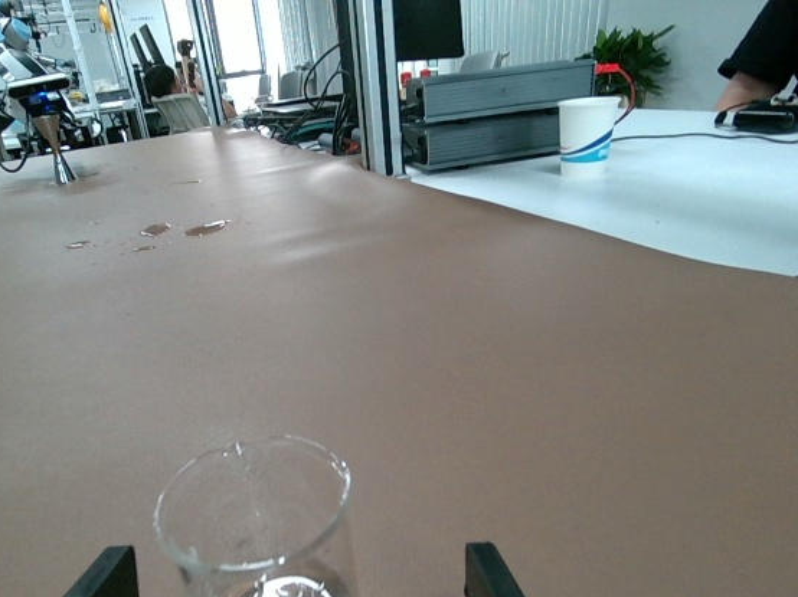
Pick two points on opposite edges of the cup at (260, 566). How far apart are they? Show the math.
Actual span ≈ 5.7 cm
Edge pixels: (181, 573), (352, 560)
Span in the image = √((352 − 181)² + (573 − 560)²) = 171 px
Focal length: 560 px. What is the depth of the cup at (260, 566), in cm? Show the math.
Distance from the camera = focal length × actual span ÷ span in the image = 560 × 5.7 ÷ 171 = 18.7 cm
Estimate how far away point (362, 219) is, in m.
0.57
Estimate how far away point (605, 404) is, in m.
0.25
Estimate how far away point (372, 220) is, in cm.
55.7
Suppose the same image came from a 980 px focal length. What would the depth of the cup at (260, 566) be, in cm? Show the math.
Distance from the camera = focal length × actual span ÷ span in the image = 980 × 5.7 ÷ 171 = 32.7 cm
